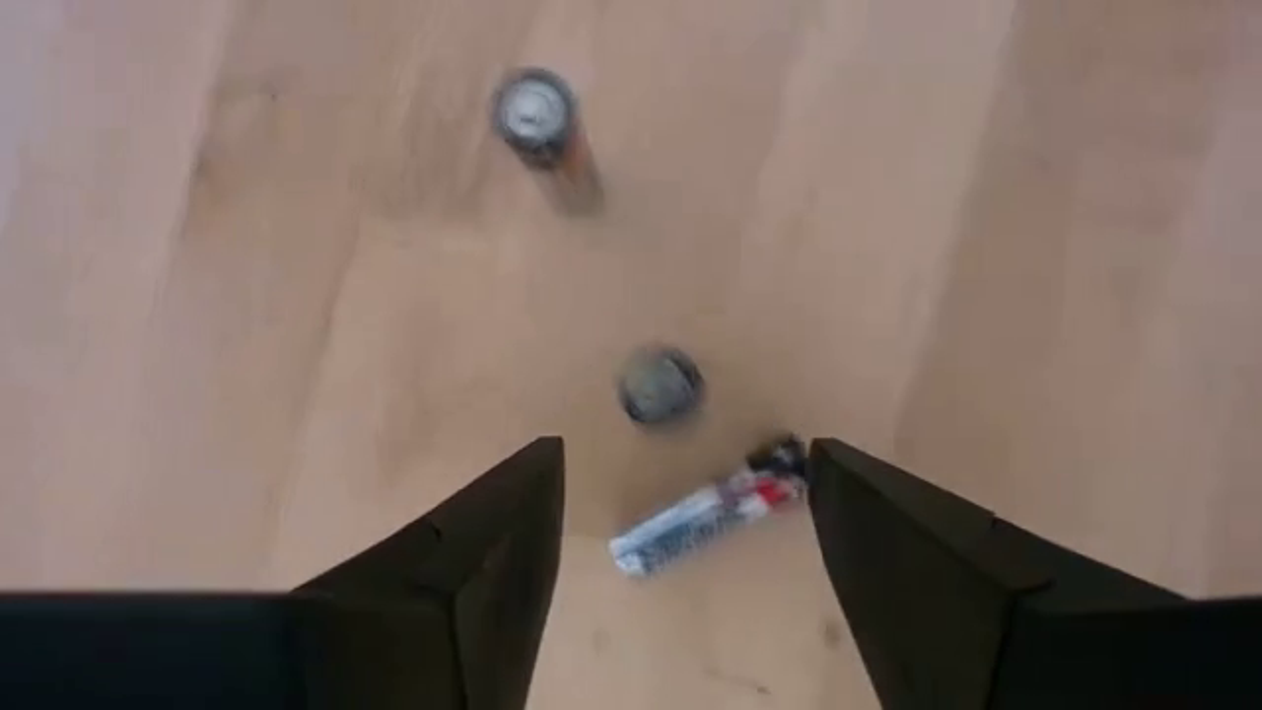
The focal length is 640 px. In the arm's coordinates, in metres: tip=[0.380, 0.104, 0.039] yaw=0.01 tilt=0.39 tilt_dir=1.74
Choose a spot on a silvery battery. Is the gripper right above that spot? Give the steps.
Silvery battery: pixel (704, 521)
Where the gripper would land: (690, 446)
Offset right in the image ≈ 0.004 m
Offset up in the image ≈ -0.016 m
Image right, in the arm's axes = (cos(yaw), sin(yaw)) = (cos(0.01), sin(0.01)) = (1.000, 0.010)
Image up, in the arm's axes = (-sin(yaw), cos(yaw)) = (-0.010, 1.000)
Move = offset right × image right + offset up × image up = 0.004 × (1.000, 0.010) + (-0.016) × (-0.010, 1.000) = (0.004, -0.016) m
Target = tip + move = (0.380, 0.104) + (0.004, -0.016) = (0.384, 0.088) m
Distance to move = √(0.004² + (-0.016)²) = 0.016 m
Lined up (within 0.02 m)? 0.016 < 0.02, so yes
